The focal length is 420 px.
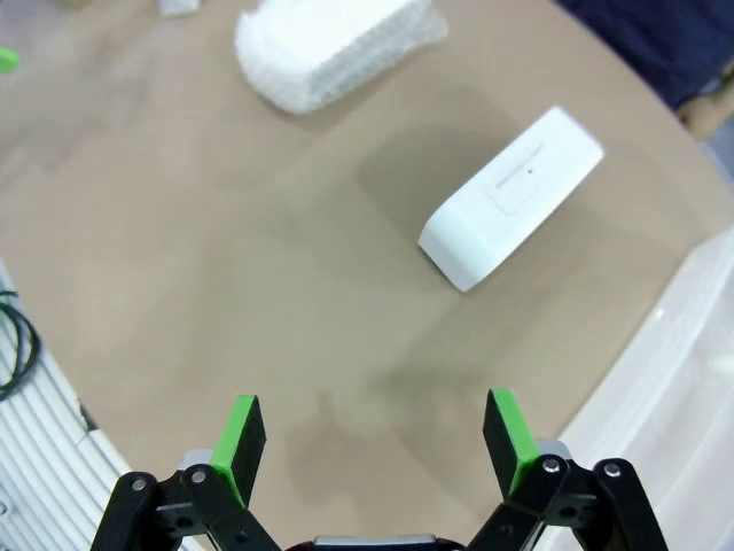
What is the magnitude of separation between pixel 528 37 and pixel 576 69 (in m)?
0.056

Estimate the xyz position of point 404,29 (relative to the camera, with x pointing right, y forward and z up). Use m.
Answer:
(0.030, 0.288, 0.201)

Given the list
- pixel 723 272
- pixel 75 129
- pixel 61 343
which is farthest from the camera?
pixel 75 129

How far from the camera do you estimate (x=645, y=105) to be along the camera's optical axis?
331 mm

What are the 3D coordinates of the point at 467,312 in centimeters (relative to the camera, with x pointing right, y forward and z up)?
(7.2, 29.4, -2.1)

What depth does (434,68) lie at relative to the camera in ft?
1.062

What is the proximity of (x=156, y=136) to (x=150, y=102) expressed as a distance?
0.038m

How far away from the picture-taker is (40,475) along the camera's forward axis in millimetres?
380

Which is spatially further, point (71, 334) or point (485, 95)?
point (485, 95)

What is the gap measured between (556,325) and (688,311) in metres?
0.104

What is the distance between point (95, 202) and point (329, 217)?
20.3 centimetres

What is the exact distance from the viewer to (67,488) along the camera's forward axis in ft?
1.251

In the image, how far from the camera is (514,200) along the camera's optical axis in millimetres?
233

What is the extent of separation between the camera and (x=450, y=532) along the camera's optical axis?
0.269 metres

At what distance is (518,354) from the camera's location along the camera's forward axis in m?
0.290

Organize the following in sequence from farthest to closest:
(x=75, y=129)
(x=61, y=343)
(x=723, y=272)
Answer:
(x=75, y=129) → (x=61, y=343) → (x=723, y=272)

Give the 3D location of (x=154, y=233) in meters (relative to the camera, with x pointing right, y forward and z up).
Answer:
(-0.165, 0.295, 0.039)

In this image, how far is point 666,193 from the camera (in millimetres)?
316

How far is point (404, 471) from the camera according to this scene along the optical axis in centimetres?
27.6

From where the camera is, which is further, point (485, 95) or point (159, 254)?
point (485, 95)

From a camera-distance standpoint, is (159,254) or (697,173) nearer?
(159,254)

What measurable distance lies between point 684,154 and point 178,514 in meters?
0.480

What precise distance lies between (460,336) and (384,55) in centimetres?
23.3
